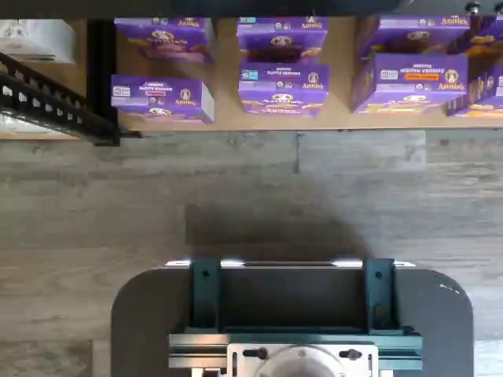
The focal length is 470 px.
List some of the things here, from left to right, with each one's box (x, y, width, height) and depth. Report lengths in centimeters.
- white package: [0, 20, 76, 44], 74.5 cm
- purple snack box: [111, 75, 104, 48], 72.6 cm
- purple snack box: [115, 18, 100, 44], 77.8 cm
- purple snack box: [237, 16, 91, 48], 75.7 cm
- purple snack box: [239, 63, 90, 53], 72.1 cm
- purple snack box: [353, 53, 115, 61], 71.3 cm
- purple snack box: [356, 15, 114, 46], 74.8 cm
- purple snack box: [447, 65, 56, 54], 75.6 cm
- purple snack box: [450, 14, 53, 44], 79.2 cm

